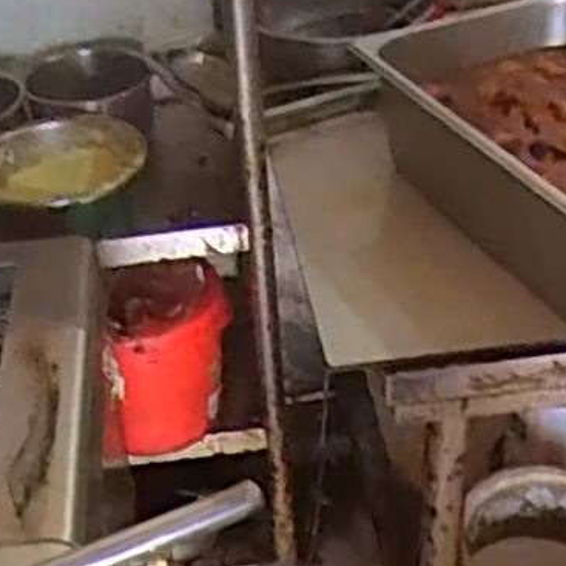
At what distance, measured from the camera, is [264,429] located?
1.440m

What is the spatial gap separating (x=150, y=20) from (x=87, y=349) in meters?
0.711

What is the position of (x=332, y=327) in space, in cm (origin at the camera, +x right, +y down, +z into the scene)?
(4.4, 4.1, 94.3)

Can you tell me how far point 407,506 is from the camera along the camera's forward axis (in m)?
1.486

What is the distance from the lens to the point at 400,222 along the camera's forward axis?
1106 millimetres

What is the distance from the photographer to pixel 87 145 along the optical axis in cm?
128.6

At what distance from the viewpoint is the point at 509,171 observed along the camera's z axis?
90.3 centimetres

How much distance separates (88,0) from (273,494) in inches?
30.87

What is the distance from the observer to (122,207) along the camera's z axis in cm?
127.7

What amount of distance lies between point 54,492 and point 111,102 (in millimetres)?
695

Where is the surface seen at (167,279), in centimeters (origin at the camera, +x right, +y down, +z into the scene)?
(-15.0, -0.4, 130.7)

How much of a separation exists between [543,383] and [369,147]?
0.418 metres

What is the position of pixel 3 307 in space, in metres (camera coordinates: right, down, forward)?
(-0.287, 0.025, 1.024)

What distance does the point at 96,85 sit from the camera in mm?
1410

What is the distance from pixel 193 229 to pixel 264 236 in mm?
90

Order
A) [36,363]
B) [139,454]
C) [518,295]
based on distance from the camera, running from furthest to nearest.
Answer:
[139,454] → [518,295] → [36,363]

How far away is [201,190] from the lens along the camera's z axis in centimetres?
145.1

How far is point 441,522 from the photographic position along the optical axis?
3.725 feet

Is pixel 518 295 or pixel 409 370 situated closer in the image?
pixel 409 370

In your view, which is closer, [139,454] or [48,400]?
[48,400]

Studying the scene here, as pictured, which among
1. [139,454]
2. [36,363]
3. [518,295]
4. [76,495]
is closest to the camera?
[76,495]

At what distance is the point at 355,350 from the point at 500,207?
0.603 feet
